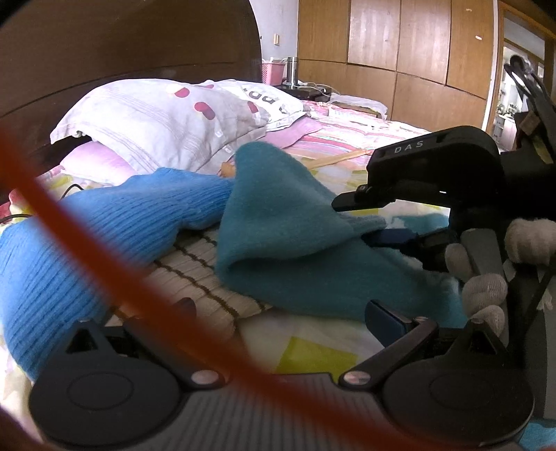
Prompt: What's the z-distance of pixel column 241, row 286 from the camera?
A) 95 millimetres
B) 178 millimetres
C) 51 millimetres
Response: B) 178 millimetres

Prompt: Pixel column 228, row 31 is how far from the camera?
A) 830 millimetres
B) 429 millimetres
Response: A) 830 millimetres

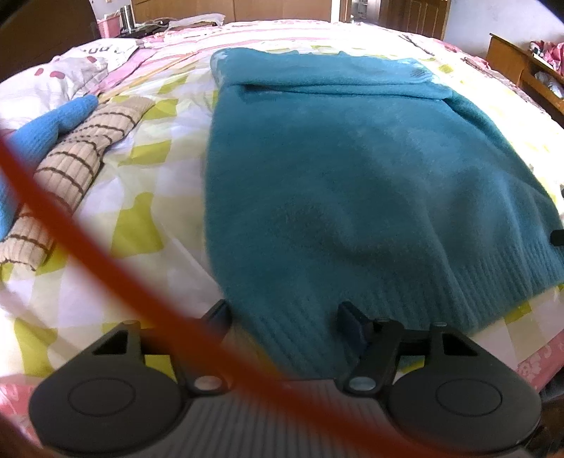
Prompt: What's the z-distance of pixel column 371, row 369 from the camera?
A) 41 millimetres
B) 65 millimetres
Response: B) 65 millimetres

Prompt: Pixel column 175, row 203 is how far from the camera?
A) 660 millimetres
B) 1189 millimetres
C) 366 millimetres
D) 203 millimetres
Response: D) 203 millimetres

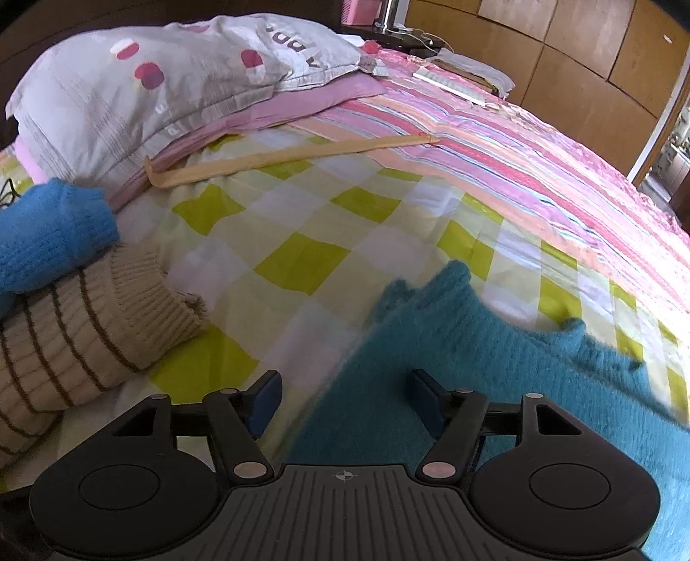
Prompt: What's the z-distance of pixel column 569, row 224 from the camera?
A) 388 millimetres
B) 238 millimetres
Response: A) 388 millimetres

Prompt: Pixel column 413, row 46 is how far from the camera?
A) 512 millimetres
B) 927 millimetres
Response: B) 927 millimetres

